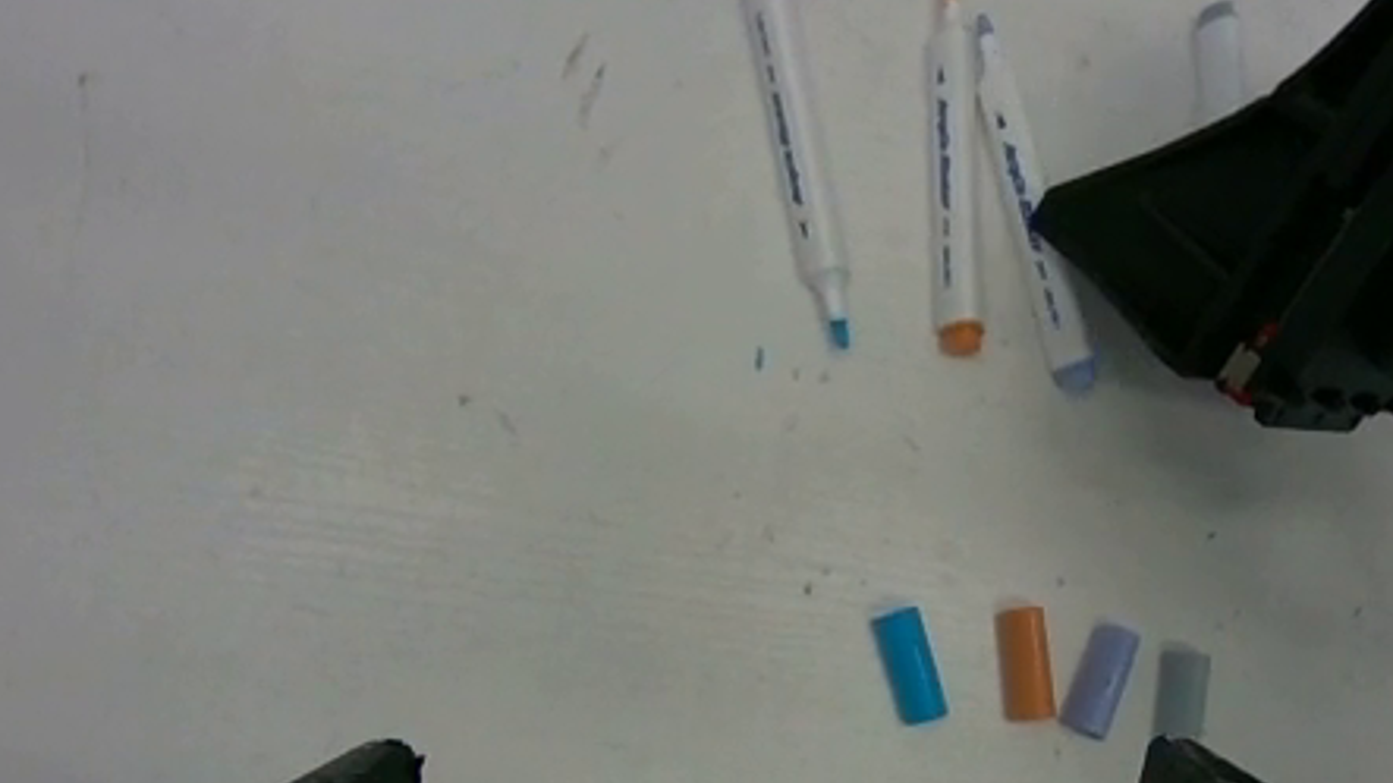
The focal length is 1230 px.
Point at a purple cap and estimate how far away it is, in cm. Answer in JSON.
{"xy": [1089, 705], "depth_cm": 33.4}
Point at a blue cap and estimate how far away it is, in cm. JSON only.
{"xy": [900, 633], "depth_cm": 32.4}
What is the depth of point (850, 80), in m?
0.346
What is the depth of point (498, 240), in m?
0.323
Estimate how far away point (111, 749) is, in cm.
29.1
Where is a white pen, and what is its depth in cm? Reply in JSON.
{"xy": [768, 7], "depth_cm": 33.6}
